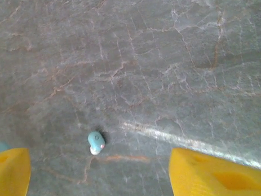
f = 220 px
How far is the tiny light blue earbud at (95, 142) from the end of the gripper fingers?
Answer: About 147 mm from the tiny light blue earbud at (95, 142).
